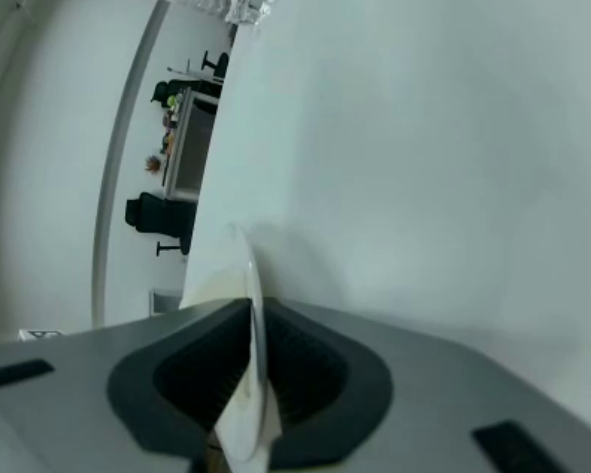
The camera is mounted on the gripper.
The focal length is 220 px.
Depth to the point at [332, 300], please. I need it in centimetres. 11.0 centimeters, roughly.
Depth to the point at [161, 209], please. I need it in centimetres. 216.4 centimeters, roughly.
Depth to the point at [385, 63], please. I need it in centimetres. 8.2 centimeters, roughly.
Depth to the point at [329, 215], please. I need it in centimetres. 11.4 centimeters, roughly.
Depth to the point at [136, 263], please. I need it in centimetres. 230.2 centimeters, roughly.
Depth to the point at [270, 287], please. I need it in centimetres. 15.2 centimeters, roughly.
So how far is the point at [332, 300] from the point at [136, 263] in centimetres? They're about 290.3 centimeters apart.
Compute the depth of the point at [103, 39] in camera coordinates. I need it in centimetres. The camera is 132.4 centimeters from the point at [103, 39].
